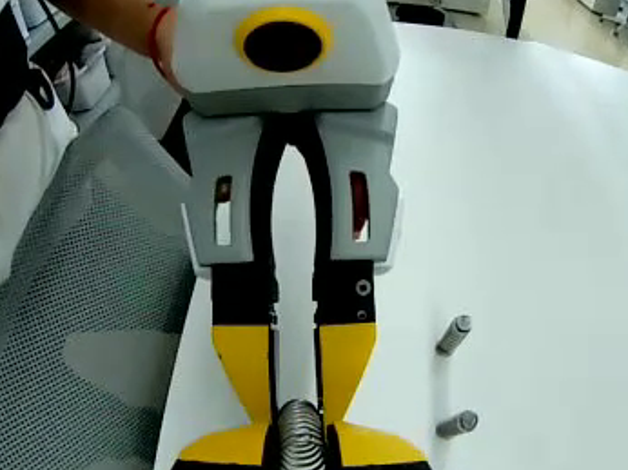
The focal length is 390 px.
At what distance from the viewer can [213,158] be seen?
0.144 meters

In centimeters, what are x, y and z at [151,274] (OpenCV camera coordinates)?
(-15.2, 3.7, 33.5)

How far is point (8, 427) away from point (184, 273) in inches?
8.96

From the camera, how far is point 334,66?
0.115 m

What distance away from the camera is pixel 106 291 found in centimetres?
29.2

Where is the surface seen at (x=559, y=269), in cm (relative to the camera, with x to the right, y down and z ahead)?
(25.6, 3.4, 33.9)

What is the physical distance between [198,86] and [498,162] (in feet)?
1.346

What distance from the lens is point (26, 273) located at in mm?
230

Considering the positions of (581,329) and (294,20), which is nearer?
(294,20)

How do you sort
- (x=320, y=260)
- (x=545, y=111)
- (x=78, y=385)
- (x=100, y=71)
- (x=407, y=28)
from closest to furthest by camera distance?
1. (x=320, y=260)
2. (x=78, y=385)
3. (x=545, y=111)
4. (x=407, y=28)
5. (x=100, y=71)

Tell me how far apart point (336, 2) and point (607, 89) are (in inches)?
30.44

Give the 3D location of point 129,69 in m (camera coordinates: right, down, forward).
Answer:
(-0.489, -0.447, 0.874)

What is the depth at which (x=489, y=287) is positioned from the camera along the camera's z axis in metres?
0.334

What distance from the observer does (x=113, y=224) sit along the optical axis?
1.004 ft

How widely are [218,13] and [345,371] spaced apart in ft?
0.407

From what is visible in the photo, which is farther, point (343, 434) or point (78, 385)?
point (78, 385)

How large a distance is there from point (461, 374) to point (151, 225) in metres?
0.309

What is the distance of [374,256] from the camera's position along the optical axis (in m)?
0.138

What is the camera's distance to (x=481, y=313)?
1.050 feet

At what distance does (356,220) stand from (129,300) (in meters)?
0.254

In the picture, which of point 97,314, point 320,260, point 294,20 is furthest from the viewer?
point 97,314

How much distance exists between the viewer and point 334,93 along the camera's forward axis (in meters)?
0.131
